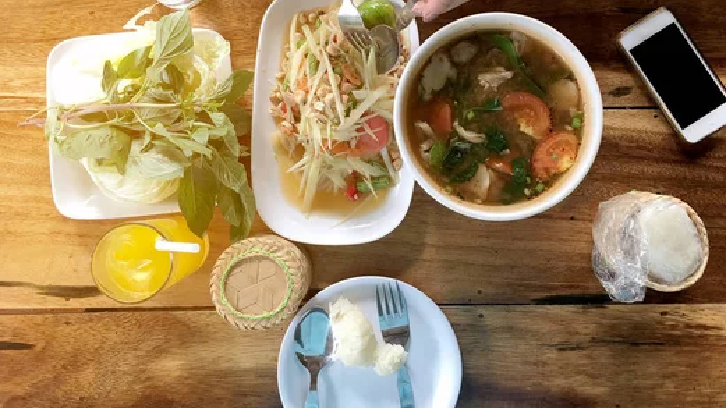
Determine the length of the smartphone. Answer in a sentence. -> The estimate for the length of the smartphone is 12.4 centimetres.
How about the green vegetable on plate near column 163, row 130, does it exceed 9 centimetres across? Yes or no? -> Yes
Set the gripper width for the glass of orange juice near column 142, row 261: how wide is it? Answer in a sentence. -> The real-world width of the glass of orange juice near column 142, row 261 is close to 7.1 centimetres.
How wide must the gripper open to fit around the smartphone? Answer in a sentence. -> The physical width of the smartphone comes out to 5.9 centimetres.
How far apart, point to point, are the metal spoon near column 403, row 21 and the white plate near column 266, row 128? Answer in a sentence. -> The white plate near column 266, row 128 lies at a distance from the metal spoon near column 403, row 21 of about 16.7 centimetres.
